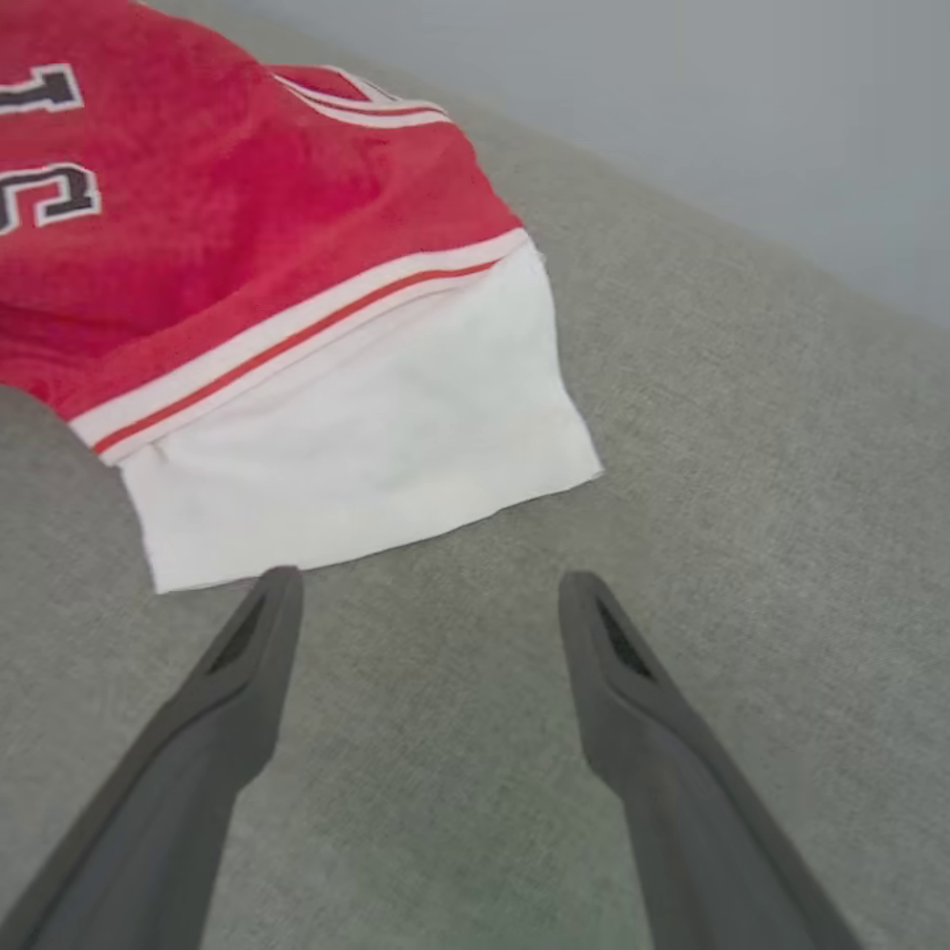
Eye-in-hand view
### how long the white sleeve is (centimeters)? No need to be exact. Write numbers in words.
fourteen centimetres

### How far should the jaws open to grab the white sleeve (centimeters)? No need to be exact. Write numbers in words.
seven centimetres

### i need the depth for the white sleeve
Report lengths in centimeters. No need to be exact. Write numbers in words.
twenty centimetres

